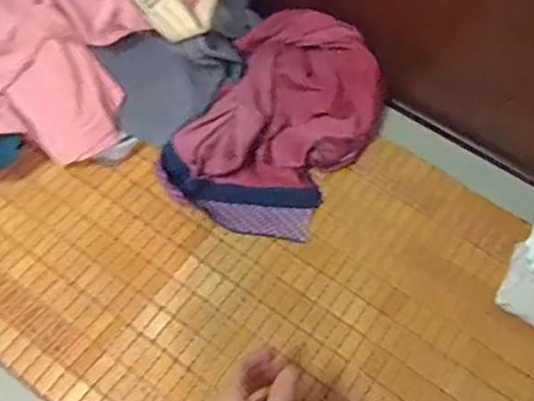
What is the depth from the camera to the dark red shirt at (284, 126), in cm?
70.9
